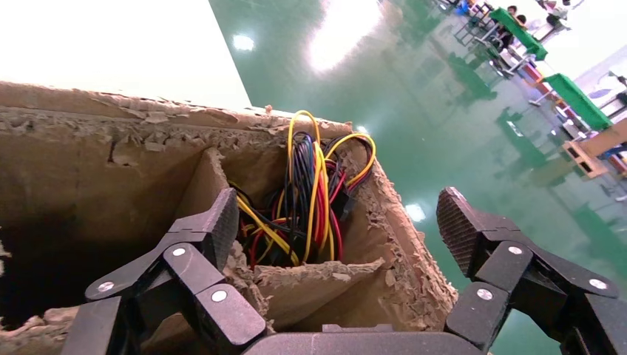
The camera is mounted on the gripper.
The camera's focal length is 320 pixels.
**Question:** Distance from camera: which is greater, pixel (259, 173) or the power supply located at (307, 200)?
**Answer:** pixel (259, 173)

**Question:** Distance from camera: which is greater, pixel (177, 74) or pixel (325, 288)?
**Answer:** pixel (177, 74)

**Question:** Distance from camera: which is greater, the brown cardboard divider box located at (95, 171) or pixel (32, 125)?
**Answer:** the brown cardboard divider box located at (95, 171)

